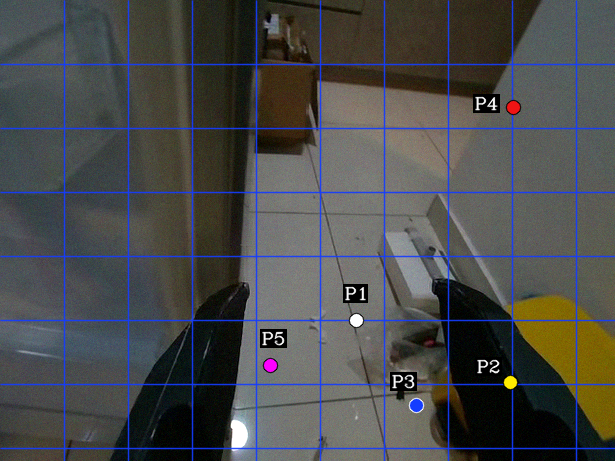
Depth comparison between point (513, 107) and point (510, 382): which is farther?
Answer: point (513, 107)
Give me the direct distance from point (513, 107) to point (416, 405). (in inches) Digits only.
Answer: 30.9
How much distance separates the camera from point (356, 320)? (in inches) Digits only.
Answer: 40.9
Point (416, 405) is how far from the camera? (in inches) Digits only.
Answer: 35.5
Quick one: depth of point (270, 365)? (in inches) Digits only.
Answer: 35.9
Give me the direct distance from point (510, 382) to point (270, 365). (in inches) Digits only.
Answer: 35.6
